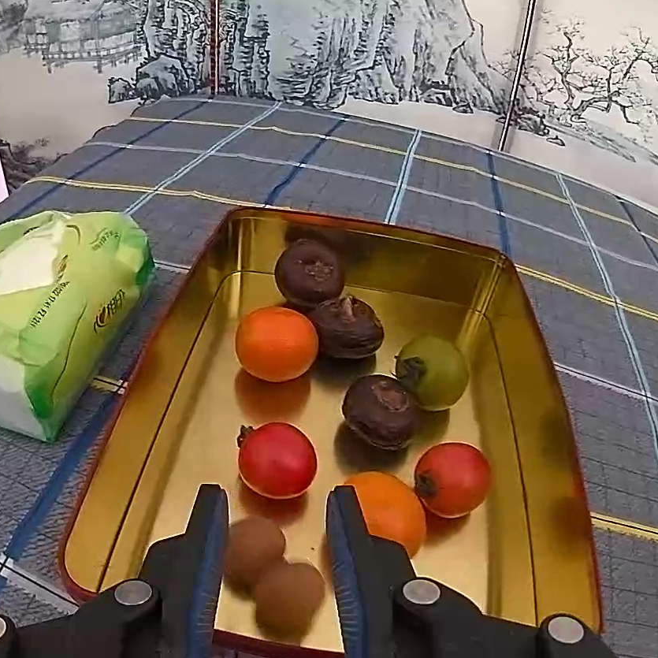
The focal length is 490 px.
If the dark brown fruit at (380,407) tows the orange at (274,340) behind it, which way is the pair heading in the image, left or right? Right
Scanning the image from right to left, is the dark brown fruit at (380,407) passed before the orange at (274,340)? Yes
